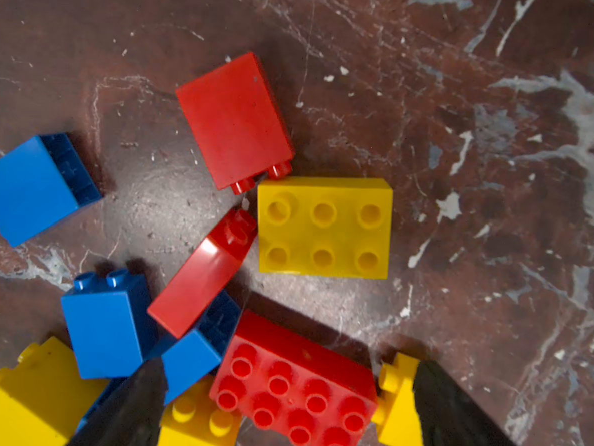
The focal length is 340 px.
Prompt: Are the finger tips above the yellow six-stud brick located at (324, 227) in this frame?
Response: No.

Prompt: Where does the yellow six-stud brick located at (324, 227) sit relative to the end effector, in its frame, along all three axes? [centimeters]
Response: 1.6 cm right, 1.8 cm up, 4.1 cm forward.

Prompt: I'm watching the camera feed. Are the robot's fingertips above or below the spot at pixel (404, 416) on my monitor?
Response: Above.

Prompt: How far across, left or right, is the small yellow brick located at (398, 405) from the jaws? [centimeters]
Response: 4.7 cm right.

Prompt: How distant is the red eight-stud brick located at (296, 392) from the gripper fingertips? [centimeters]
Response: Approx. 5.4 cm.

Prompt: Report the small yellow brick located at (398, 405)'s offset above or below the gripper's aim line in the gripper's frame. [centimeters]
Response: 5.1 cm down.

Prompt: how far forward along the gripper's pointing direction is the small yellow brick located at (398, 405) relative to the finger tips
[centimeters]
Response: Approx. 2.3 cm.

